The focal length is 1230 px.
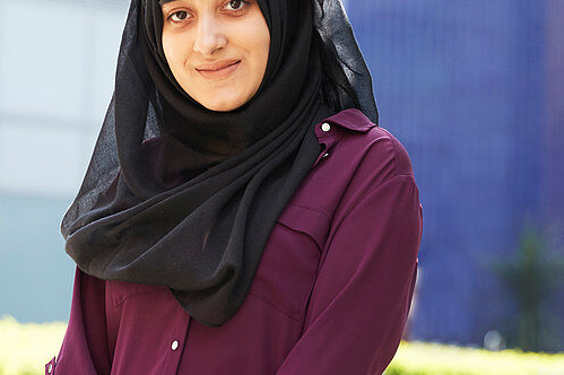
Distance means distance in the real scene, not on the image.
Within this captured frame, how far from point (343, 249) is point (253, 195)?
152mm

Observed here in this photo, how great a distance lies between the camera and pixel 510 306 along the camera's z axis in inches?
924

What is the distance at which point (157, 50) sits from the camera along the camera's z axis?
1852mm

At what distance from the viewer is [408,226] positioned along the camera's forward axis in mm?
1703

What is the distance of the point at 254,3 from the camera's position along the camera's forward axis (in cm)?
177

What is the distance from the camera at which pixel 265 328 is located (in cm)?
171

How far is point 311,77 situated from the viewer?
186cm

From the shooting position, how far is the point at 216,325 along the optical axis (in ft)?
5.59

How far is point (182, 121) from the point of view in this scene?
1.85 meters

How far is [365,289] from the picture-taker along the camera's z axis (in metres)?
1.65

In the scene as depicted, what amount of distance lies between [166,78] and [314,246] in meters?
0.36

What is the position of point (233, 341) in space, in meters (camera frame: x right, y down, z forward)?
(-0.07, 0.21, 1.71)

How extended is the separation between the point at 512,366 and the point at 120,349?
4562mm

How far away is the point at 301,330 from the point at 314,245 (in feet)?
0.39

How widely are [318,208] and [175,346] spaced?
280 millimetres

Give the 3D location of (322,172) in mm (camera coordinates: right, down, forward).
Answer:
(58, -22, 1759)

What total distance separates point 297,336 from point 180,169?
12.7 inches

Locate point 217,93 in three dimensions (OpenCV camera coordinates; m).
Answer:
(-0.09, -0.14, 1.76)
